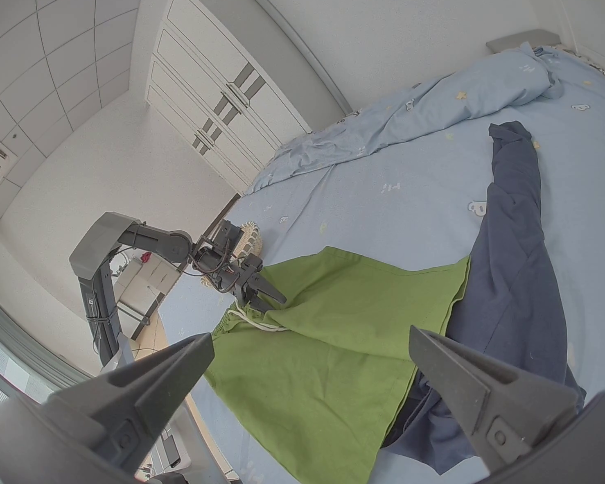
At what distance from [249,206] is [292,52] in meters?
1.237

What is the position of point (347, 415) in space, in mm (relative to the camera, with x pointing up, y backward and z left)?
(-226, -228, -57)

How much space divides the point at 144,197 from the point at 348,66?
318.5cm

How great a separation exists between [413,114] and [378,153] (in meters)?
0.168

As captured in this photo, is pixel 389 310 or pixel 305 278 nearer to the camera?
pixel 389 310

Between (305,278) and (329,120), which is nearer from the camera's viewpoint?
(305,278)

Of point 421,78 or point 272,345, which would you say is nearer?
point 272,345

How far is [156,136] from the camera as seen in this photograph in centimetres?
271.7

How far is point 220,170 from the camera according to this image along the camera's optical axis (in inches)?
93.16

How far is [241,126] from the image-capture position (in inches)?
63.40

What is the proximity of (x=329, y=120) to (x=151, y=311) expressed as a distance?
3.721m

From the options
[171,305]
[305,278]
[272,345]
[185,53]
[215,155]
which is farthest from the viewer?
[215,155]

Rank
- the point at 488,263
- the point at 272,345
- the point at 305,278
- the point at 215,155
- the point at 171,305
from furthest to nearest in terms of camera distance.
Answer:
the point at 215,155 > the point at 171,305 > the point at 305,278 > the point at 272,345 > the point at 488,263

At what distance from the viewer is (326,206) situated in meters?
0.621

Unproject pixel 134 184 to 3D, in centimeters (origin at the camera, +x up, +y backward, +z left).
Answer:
(83.5, -262.0, 253.7)

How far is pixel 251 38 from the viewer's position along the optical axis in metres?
1.025

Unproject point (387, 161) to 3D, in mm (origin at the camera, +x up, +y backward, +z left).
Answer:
(233, -564, -248)

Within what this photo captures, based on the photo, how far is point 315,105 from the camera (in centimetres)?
138.0

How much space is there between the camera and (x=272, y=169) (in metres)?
1.153

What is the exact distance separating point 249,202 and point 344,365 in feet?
3.726

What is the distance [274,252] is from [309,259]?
0.744 ft

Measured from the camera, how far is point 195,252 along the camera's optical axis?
1.313 ft

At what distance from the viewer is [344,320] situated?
272mm
